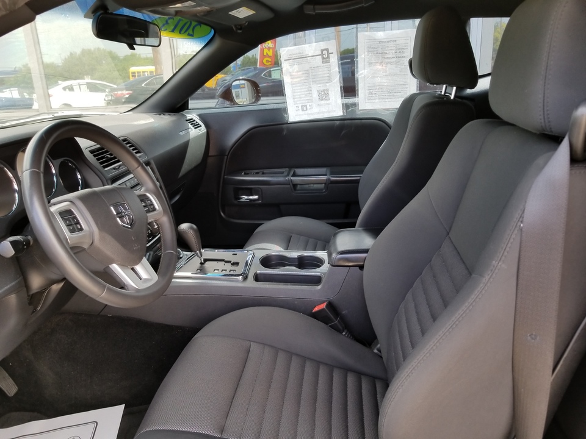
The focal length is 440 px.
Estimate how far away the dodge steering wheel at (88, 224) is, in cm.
86.0
